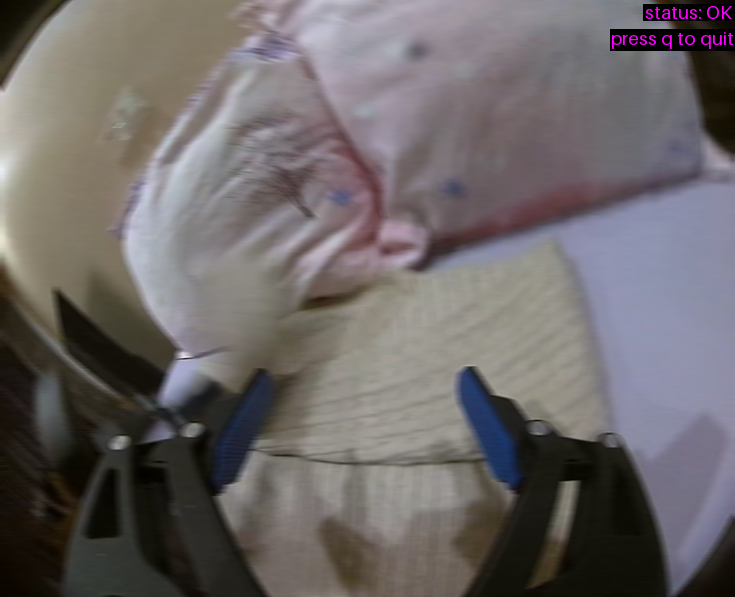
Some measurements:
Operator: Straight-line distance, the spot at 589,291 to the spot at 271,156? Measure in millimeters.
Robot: About 345mm.
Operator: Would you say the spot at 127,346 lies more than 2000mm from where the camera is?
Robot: No.
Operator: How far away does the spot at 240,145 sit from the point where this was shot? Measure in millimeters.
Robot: About 267mm.
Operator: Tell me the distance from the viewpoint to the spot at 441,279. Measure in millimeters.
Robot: About 271mm.
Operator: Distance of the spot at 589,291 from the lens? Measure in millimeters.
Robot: About 181mm.
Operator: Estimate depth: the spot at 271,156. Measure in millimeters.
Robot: About 276mm.
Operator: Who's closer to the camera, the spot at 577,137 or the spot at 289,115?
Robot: The spot at 577,137.
